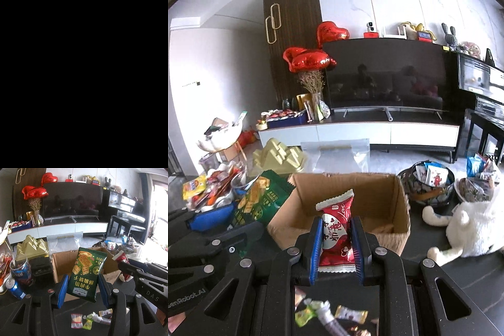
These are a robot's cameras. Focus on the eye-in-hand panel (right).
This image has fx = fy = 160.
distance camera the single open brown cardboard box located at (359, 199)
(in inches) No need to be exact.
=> 14 in
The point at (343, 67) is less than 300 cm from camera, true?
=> yes
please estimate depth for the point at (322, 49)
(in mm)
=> 1201 mm
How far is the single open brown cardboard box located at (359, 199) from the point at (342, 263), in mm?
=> 260 mm
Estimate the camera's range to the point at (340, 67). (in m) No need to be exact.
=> 1.30 m
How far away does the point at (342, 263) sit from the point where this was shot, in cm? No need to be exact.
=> 10 cm
